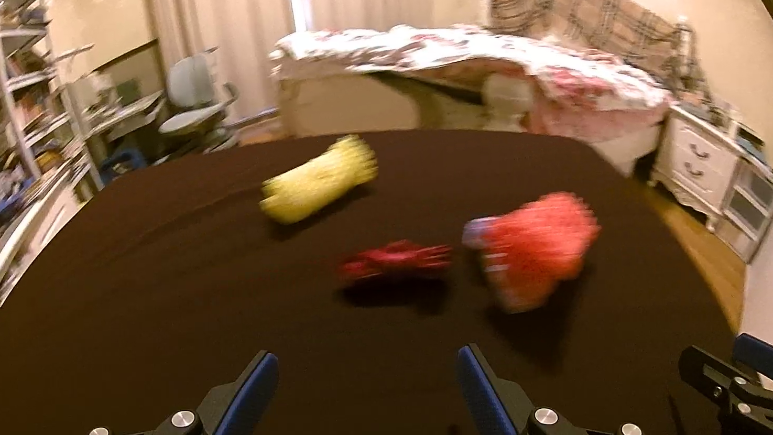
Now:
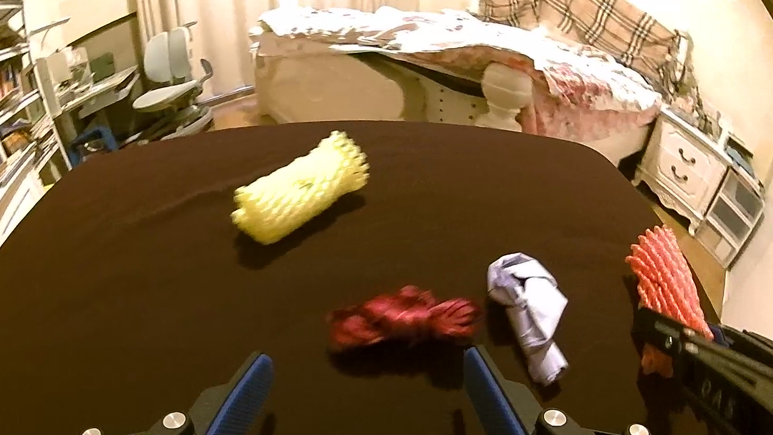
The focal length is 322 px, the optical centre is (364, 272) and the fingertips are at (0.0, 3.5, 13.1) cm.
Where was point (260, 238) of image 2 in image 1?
[283, 220]
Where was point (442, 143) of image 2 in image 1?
[442, 144]
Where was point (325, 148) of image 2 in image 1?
[339, 147]
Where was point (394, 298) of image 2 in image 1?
[390, 248]
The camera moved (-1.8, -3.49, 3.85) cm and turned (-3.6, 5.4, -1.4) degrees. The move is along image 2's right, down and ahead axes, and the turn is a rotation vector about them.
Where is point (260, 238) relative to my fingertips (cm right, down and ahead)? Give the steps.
Match in image 1: (283, 220)
Lens distortion: small
With the camera's turn undone = (283, 220) rotated by (3.6, -5.4, 1.4) degrees = (250, 195)
Shift in y = 195 - 238 = -43 px
Pixels from centre = 195 - 272 = -77 px
Depth = (focal length * move down - pixels from centre * move ahead) / shift = (322 * (-3.49) - (-77) * 3.85) / (-43) = (-1123.78 - (-296.45)) / (-43) = -827.33 / (-43) = 19.2 cm
Right of the camera ≈ -6.4 cm
Down from the camera ≈ -2.1 cm
From the fingertips = (right, down, depth) - fingertips = (-6.4, -2.1, 19.2) - (0.0, 3.5, 13.1) = (-6.4, -5.6, 6.1) cm
Between the fingers? no
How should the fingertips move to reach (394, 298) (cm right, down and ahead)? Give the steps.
Match in image 1: (390, 248)
Lens distortion: small
With the camera's turn undone = (390, 248) rotated by (3.6, -5.4, 1.4) degrees = (360, 228)
Shift in y = 228 - 298 = -70 px
Pixels from centre = 228 - 272 = -44 px
Depth = (focal length * move down - pixels from centre * move ahead) / shift = (322 * (-3.49) - (-44) * 3.85) / (-70) = (-1123.78 - (-169.4)) / (-70) = -954.38 / (-70) = 13.6 cm
Right of the camera = (x - centre x) * depth / focal length = (394 - 364) * 13.6 / 322 = 1.3 cm
Down from the camera = (y - centre y) * depth / focal length = (298 - 272) * 13.6 / 322 = 1.1 cm
From the fingertips = (right, down, depth) - fingertips = (1.3, 1.1, 13.6) - (0.0, 3.5, 13.1) = (1.3, -2.4, 0.5) cm
Between the fingers? no
